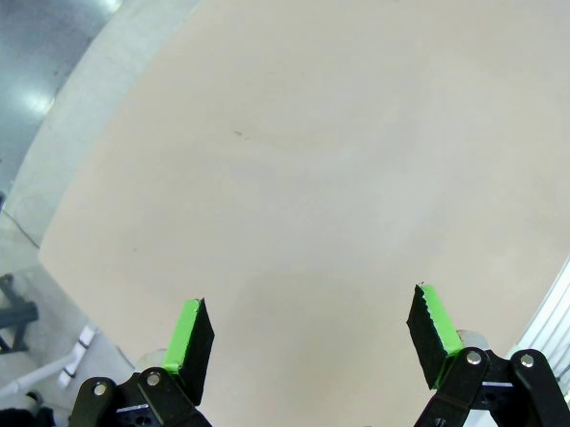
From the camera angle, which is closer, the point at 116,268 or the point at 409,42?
the point at 409,42

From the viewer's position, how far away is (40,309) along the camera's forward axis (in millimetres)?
1540

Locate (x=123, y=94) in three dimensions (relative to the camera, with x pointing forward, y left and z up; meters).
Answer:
(1.454, 0.754, 0.554)

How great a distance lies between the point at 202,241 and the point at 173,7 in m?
1.514

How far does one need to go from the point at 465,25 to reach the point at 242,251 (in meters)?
0.410

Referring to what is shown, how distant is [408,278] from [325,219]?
0.116 meters

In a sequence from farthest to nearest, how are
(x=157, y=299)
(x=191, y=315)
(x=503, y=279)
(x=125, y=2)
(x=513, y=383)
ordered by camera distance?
1. (x=125, y=2)
2. (x=157, y=299)
3. (x=503, y=279)
4. (x=191, y=315)
5. (x=513, y=383)

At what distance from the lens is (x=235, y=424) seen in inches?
15.60

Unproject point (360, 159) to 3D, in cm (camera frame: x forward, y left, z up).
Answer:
(38.7, -8.5, 6.1)

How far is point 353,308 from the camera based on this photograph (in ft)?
1.254

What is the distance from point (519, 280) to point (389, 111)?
26.2cm

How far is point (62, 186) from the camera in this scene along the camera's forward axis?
1.511 metres

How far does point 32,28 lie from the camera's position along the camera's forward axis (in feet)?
5.186

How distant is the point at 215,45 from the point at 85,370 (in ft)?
5.649

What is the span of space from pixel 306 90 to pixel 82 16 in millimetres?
1882

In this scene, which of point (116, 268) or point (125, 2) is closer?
point (116, 268)

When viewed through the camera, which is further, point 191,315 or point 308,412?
point 308,412

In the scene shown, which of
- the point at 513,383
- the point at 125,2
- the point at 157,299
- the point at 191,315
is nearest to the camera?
the point at 513,383

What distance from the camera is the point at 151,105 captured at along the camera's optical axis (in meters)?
0.425

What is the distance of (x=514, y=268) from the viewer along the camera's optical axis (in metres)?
0.357

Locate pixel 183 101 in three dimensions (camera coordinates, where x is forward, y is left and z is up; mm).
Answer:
(419, 129, 143)

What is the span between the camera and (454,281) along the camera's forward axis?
36.7cm

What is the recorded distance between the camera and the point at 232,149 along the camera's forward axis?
16.04 inches
